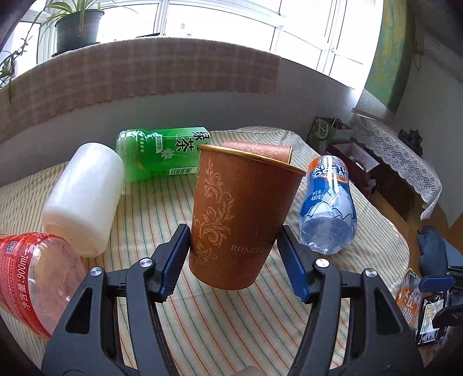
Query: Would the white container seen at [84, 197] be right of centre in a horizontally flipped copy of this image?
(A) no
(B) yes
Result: (B) yes
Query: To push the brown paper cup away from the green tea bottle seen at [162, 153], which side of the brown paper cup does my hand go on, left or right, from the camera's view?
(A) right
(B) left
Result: (B) left
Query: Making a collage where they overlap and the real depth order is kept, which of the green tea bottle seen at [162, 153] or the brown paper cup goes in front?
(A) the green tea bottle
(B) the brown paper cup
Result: (B) the brown paper cup
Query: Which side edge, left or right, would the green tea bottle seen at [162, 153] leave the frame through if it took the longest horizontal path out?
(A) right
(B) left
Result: (A) right
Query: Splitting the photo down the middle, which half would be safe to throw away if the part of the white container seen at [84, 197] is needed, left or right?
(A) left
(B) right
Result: (B) right
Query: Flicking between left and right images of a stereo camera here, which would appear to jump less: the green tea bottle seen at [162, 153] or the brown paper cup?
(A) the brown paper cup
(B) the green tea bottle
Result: (B) the green tea bottle
